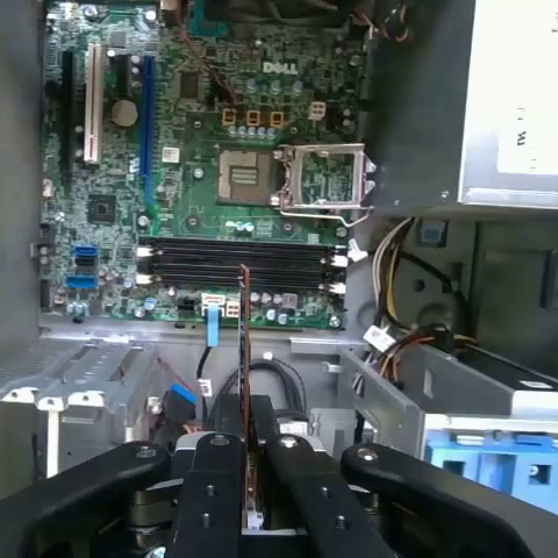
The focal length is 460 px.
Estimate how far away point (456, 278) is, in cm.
37.7
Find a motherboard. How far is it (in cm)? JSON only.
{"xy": [185, 121], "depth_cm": 35.4}
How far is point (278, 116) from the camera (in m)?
0.348
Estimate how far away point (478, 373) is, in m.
0.262
